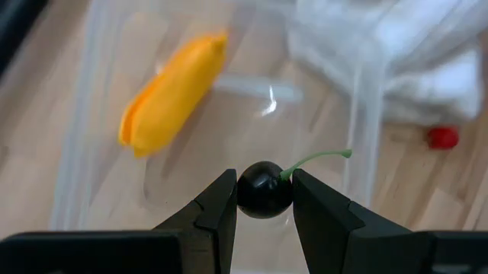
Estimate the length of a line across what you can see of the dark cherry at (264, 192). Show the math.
Real span ≈ 2.4 cm
Edges: (264, 161), (264, 218)
Span in the image = 218 − 161 = 57 px
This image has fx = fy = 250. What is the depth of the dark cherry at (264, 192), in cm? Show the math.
Depth = focal length × real span / span in the image = 250 × 2.4 / 57 = 10.5 cm
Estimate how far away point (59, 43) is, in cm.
18.7
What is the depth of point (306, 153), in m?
0.21
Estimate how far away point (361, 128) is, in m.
0.22
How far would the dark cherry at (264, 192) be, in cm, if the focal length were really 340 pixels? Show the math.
Depth = focal length × real span / span in the image = 340 × 2.4 / 57 = 14.3 cm
